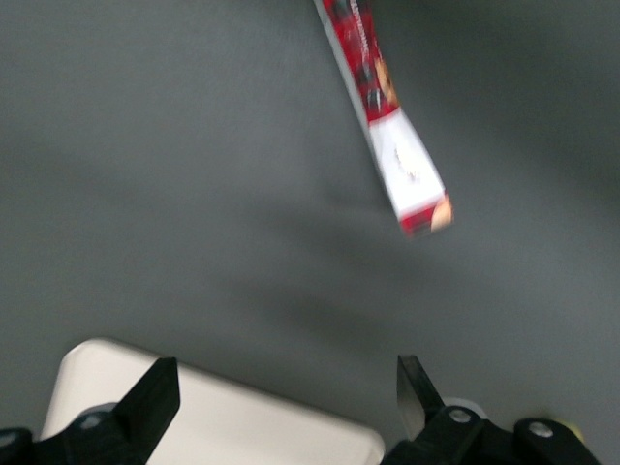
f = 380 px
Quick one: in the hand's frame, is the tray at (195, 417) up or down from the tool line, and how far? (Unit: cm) down by 19.7 cm
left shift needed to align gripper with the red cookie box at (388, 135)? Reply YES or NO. NO
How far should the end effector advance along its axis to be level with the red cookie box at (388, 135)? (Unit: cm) 16.8 cm
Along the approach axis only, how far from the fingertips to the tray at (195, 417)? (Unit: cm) 23.9 cm
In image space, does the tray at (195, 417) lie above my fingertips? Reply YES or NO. NO
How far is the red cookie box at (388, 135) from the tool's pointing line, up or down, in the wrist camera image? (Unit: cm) up by 11.1 cm
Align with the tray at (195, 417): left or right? left
